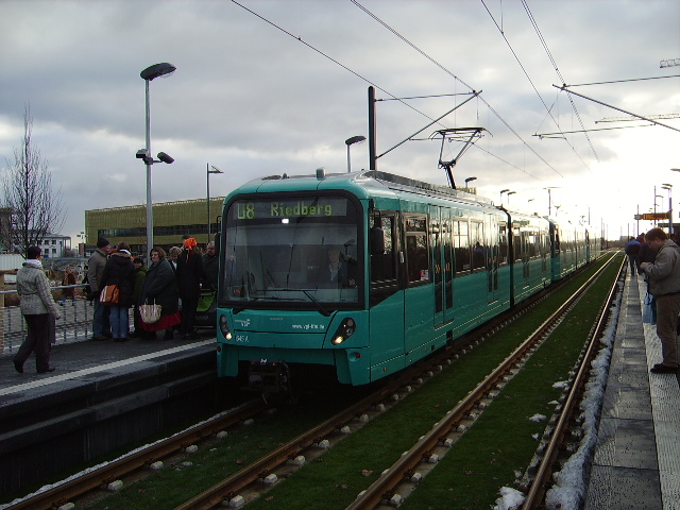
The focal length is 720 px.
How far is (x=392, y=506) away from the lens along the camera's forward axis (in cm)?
584

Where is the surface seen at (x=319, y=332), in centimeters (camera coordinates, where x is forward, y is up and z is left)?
(849, -91, 25)

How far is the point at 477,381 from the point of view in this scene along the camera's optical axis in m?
10.8

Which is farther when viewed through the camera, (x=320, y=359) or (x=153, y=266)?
(x=153, y=266)

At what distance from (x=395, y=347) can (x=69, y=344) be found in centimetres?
558

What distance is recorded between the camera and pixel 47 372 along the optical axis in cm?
875

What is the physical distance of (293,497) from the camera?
240 inches

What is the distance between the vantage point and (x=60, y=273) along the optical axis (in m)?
23.5

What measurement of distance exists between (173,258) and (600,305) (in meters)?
15.4

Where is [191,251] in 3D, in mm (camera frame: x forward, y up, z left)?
(11812, 61, 2443)

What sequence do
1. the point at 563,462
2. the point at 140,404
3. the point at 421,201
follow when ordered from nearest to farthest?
the point at 563,462 < the point at 140,404 < the point at 421,201

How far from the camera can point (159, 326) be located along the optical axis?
11758 millimetres

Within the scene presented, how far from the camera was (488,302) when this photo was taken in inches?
620

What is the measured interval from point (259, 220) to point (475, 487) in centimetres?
438

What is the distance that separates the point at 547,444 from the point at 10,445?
5109 mm

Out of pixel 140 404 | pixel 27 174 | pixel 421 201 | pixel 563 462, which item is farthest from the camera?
pixel 27 174

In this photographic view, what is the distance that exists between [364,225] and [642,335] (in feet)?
27.6

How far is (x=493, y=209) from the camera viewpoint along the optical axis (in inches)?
692

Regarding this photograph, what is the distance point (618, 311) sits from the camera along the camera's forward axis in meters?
20.0

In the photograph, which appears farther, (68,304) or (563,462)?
(68,304)

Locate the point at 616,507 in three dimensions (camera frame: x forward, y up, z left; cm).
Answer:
(542, -191, -209)

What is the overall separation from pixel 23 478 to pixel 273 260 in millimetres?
3655

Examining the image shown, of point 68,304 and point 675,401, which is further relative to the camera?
point 68,304
